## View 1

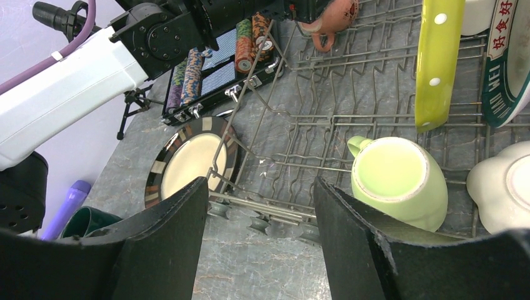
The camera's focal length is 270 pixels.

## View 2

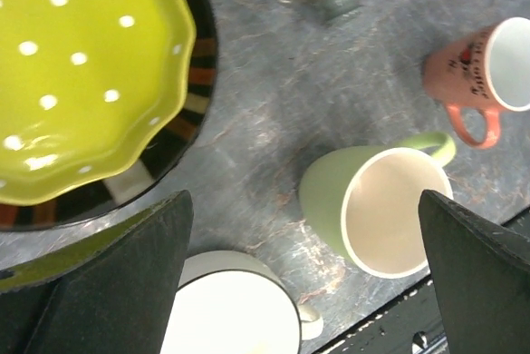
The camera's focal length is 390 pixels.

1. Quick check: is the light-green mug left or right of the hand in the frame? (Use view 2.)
right
